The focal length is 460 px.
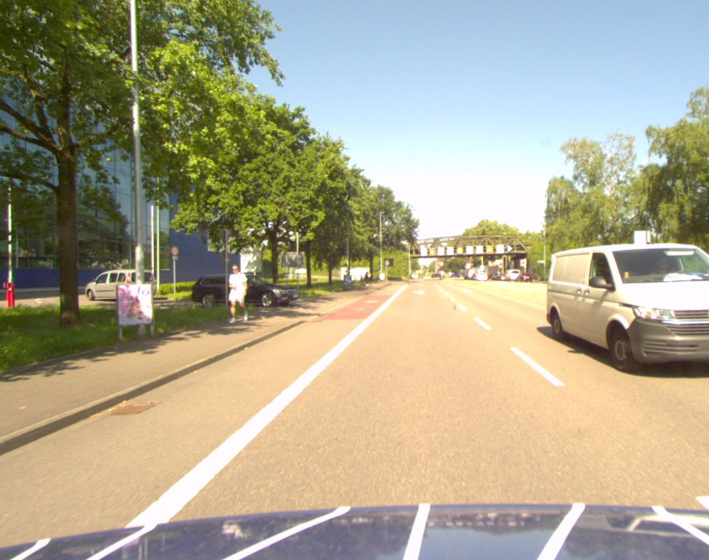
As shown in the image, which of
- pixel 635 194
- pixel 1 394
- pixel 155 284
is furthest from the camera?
pixel 635 194

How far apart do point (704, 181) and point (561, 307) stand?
26251 mm

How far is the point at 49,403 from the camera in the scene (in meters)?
6.63

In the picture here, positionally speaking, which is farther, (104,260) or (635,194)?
(104,260)

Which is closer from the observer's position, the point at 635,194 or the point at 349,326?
the point at 349,326

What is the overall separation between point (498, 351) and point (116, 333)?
9576 mm

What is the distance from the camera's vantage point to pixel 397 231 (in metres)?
68.2

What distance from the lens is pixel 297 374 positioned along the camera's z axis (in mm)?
8081

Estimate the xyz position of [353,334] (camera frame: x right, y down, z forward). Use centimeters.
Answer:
(10, 151, 1281)

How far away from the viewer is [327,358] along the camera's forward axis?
9489 millimetres

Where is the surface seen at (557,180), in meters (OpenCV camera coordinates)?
(26.77, -13.01, 56.00)

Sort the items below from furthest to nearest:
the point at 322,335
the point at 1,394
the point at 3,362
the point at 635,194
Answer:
the point at 635,194
the point at 322,335
the point at 3,362
the point at 1,394

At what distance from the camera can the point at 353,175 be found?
3491cm

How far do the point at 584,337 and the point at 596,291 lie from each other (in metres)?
0.88

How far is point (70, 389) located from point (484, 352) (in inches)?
273

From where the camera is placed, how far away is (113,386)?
7478mm

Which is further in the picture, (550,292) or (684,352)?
(550,292)

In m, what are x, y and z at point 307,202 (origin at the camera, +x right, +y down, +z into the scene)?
(-2.65, -4.91, 29.52)

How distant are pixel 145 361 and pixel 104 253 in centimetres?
7476

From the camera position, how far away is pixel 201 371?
337 inches

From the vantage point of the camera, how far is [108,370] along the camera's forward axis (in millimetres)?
8556

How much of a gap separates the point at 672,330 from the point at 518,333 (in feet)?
16.4

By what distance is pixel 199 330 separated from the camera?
1375 cm
